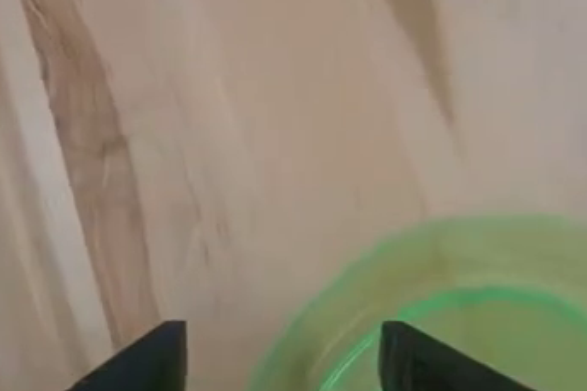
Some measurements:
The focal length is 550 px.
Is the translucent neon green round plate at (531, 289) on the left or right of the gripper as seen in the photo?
right
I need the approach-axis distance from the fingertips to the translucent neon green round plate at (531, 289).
approximately 2.3 inches
